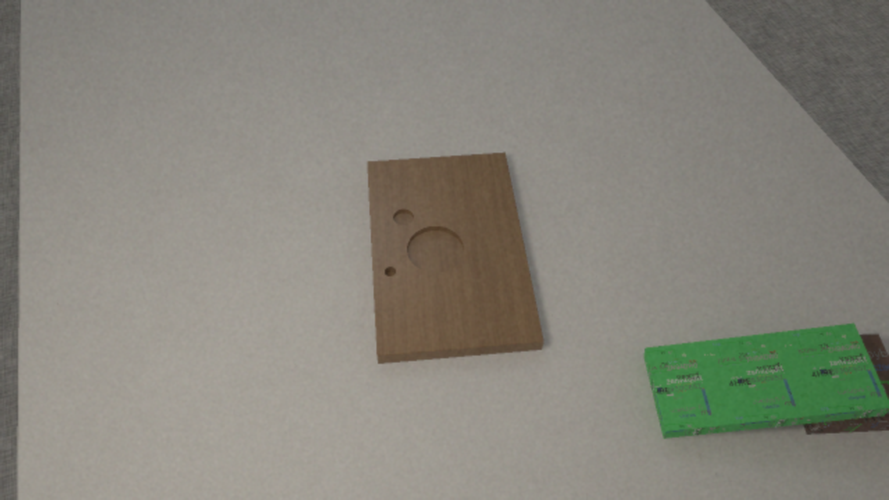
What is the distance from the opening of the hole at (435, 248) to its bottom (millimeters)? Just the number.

7

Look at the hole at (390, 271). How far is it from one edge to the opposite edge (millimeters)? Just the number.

10

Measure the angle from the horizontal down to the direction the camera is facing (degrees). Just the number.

55

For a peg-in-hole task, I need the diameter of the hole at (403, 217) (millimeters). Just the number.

19

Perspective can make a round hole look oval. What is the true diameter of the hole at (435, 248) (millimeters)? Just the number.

50

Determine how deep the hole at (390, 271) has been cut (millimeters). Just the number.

8

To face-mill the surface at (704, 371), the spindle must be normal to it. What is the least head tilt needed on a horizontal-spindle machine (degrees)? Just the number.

80

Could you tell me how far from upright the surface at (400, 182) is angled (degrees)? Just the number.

90

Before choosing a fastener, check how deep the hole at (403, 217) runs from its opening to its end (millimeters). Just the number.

6

